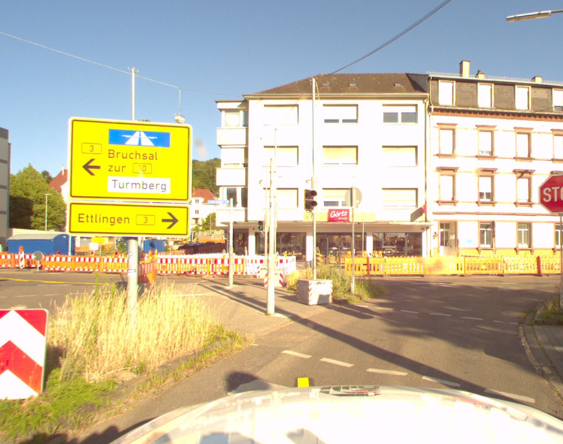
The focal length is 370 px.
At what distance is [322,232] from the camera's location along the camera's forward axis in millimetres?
25831

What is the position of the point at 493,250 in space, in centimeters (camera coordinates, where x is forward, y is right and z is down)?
(2398, 1519, 199)

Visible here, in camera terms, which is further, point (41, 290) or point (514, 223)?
point (514, 223)

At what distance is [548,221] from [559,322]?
2258cm

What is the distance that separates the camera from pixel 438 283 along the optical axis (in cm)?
1421

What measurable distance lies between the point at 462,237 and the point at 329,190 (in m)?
10.1

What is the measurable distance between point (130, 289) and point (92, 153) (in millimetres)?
3396

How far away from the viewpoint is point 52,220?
6214cm

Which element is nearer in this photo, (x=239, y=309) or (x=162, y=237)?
(x=162, y=237)

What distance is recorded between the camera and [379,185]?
25.2 meters

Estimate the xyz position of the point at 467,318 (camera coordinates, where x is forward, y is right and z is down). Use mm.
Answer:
(7348, 4083, 2079)

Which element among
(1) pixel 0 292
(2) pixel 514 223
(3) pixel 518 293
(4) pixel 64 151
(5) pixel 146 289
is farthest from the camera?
(2) pixel 514 223

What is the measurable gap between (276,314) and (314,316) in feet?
2.86

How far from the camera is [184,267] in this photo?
71.1ft

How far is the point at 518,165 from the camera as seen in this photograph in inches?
961

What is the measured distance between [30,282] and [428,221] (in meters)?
22.3

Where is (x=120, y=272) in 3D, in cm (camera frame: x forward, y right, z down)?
(2427, -946, 312)

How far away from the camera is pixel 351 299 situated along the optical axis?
969 centimetres

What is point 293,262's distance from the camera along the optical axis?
910 inches

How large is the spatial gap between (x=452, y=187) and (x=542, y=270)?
8.71 m

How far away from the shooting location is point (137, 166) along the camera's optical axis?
20.1 ft

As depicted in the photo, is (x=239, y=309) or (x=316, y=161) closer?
(x=239, y=309)

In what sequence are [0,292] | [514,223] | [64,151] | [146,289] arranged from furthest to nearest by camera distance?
[514,223]
[0,292]
[146,289]
[64,151]
